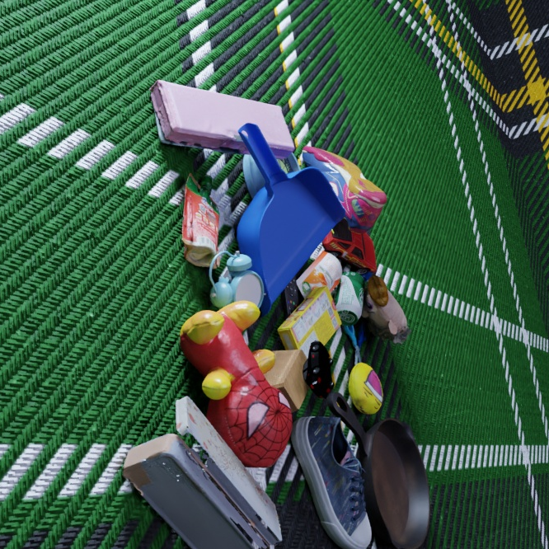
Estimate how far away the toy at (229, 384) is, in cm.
97.8
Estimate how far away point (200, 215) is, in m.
1.054
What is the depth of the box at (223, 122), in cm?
113.2
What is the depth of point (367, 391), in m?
1.333
